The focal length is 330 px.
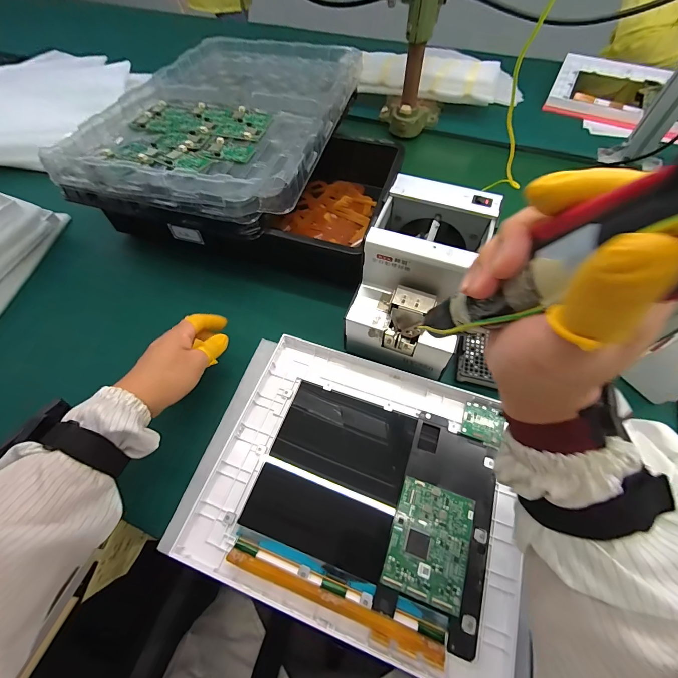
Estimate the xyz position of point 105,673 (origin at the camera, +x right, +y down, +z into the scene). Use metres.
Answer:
(-0.431, 0.615, 0.616)

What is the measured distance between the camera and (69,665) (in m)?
0.586

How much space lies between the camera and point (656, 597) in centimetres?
16.6

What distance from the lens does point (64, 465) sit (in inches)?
10.55

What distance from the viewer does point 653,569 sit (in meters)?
0.176

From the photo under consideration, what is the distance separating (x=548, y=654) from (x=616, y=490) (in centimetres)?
11.9

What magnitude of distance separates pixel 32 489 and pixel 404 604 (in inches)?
12.59

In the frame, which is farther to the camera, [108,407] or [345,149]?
[345,149]

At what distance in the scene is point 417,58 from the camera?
0.607 m

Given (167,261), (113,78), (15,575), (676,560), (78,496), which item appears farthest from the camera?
(113,78)

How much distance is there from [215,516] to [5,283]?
21.91 inches

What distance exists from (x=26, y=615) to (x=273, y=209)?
0.395m

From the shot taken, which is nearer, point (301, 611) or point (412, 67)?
point (301, 611)

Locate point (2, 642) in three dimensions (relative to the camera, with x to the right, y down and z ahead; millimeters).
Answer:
(-222, 200, 221)

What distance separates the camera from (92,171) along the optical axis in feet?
1.420

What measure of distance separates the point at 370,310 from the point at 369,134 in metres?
0.600

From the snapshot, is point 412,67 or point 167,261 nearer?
point 412,67

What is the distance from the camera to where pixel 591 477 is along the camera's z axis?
17.4cm

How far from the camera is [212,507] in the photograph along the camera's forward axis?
34.7cm

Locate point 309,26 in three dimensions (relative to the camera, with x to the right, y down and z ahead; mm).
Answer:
(-180, -1920, 2058)

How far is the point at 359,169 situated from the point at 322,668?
844 millimetres

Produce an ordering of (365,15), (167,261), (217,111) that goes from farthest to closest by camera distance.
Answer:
(365,15)
(167,261)
(217,111)

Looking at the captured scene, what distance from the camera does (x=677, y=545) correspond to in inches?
7.07
